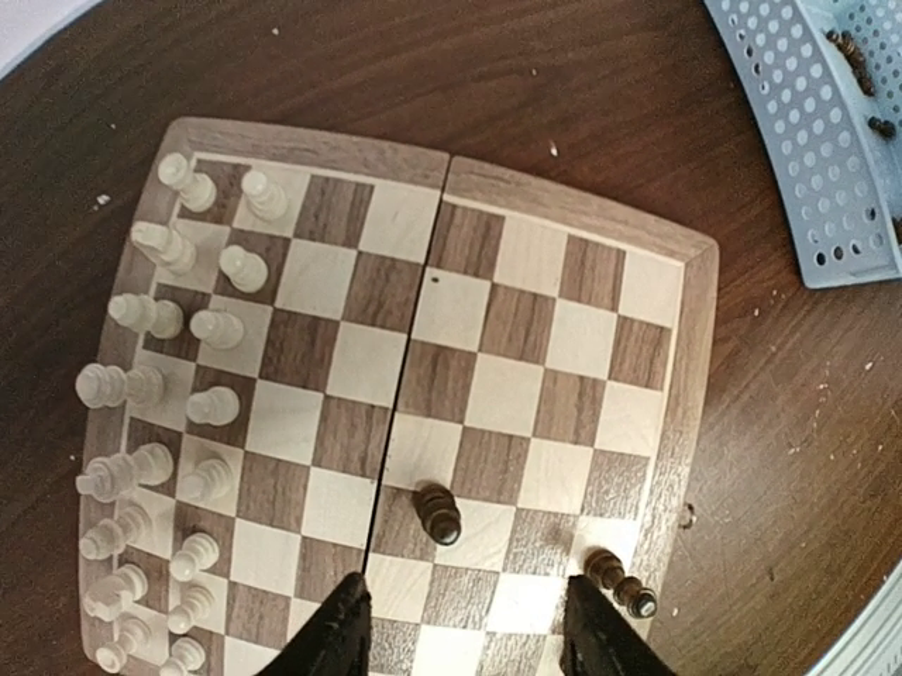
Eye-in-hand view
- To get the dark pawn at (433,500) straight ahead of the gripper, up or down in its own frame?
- Down
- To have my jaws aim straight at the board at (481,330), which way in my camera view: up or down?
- Up
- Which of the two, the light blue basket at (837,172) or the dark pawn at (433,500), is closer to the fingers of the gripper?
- The dark pawn
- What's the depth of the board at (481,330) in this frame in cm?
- Approximately 19.7 cm
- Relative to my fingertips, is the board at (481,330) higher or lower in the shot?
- Higher
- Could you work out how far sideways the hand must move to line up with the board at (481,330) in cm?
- 0.5 cm right
